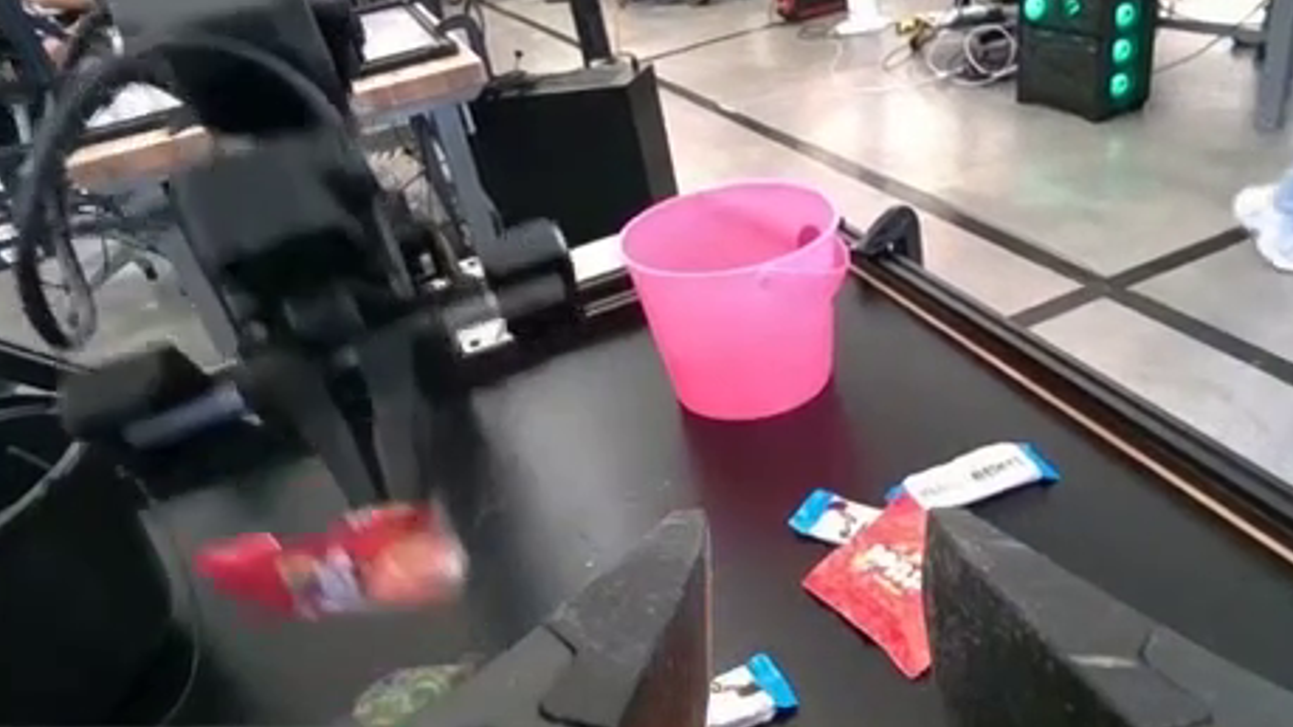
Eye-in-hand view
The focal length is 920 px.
> Is the pink cup located up or down from the red crinkly candy packet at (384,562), as seen in the picture?
Up
> In the wrist camera image, does the pink cup need to be moved right or left to be at the red crinkly candy packet?
Left
> I'm curious, is the pink cup narrower than 4 in? (yes/no)
No
> Versus the red crinkly candy packet, is the pink cup closer or farther in camera depth?
Farther
